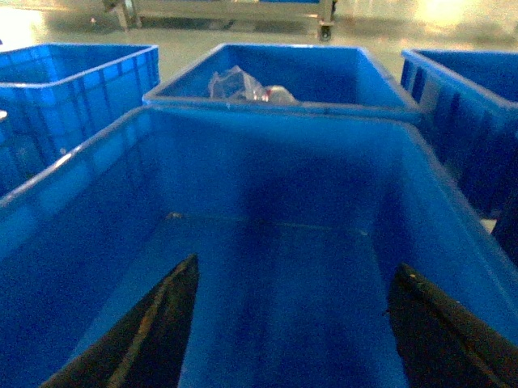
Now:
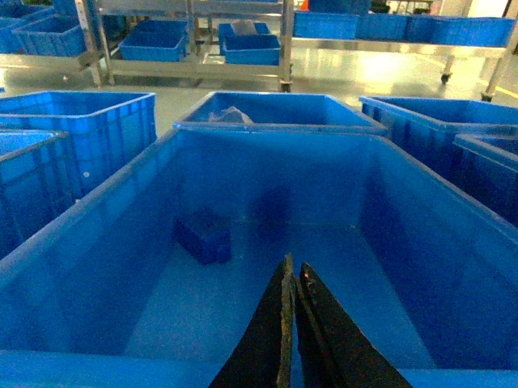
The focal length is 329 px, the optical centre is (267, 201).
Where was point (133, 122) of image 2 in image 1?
[127, 84]
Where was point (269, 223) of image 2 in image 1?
[259, 224]
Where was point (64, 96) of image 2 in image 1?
[62, 50]
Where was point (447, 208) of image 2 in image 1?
[479, 287]
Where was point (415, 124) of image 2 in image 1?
[466, 98]
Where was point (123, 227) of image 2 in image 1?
[15, 273]
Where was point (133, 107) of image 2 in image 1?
[124, 66]
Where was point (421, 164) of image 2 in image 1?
[453, 189]
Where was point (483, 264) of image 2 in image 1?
out of view
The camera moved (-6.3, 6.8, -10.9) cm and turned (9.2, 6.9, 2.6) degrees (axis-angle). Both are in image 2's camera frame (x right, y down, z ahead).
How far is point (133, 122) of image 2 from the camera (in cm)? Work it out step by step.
Same point in image 1: (127, 84)
Lens distortion: small
Corrected for the turn = (127, 84) rotated by (-9.2, -6.9, -2.6) degrees = (80, 143)
Parallax in x = 80 − 133 = -53 px
Pixels from centre = 80 − 267 = -187 px
Depth = (focal length × move right − pixels from centre × move ahead) ÷ parallax = (329 × (-6.3) − (-187) × (-10.9)) ÷ (-53) = (-2072.7 − 2038.3) ÷ (-53) = -4111 ÷ (-53) = 77.6 cm
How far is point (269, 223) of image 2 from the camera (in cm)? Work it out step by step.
Same point in image 1: (259, 224)
Lens distortion: small
Corrected for the turn = (259, 224) rotated by (-9.2, -6.9, -2.6) degrees = (221, 280)
Parallax in y = 280 − 223 = 57 px
Pixels from centre = 280 − 201 = 79 px
Depth = (focal length × move down − pixels from centre × move ahead) ÷ parallax = (329 × 6.8 − 79 × (-10.9)) ÷ 57 = (2237.2 − (-861.1)) ÷ 57 = 3098.3 ÷ 57 = 54.4 cm
